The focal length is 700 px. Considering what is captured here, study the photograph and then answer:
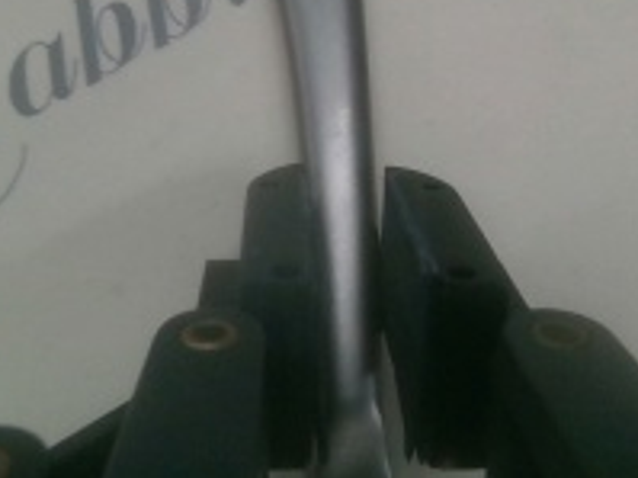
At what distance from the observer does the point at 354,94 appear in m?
0.099

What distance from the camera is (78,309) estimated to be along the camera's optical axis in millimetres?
109

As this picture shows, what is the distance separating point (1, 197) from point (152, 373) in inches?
2.39

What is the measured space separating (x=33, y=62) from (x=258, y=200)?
0.053m

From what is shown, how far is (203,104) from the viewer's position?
11.8 centimetres

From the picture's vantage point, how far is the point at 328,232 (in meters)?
0.094

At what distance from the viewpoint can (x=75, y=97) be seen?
115mm

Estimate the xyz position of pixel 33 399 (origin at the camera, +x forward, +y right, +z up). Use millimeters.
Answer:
(105, -43, -24)

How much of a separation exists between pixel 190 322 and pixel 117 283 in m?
0.042

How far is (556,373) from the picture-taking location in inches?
2.64

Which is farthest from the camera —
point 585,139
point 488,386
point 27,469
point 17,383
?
point 585,139

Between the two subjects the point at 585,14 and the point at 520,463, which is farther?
the point at 585,14

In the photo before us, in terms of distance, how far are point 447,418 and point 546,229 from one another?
0.055m

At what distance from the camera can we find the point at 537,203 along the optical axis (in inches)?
4.90

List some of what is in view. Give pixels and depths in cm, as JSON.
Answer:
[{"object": "metal utensil handle", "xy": [315, 40], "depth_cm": 10.3}]

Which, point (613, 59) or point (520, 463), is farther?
point (613, 59)

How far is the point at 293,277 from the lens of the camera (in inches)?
3.06

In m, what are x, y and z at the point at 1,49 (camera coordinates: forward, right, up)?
(0.114, -0.054, 0.032)
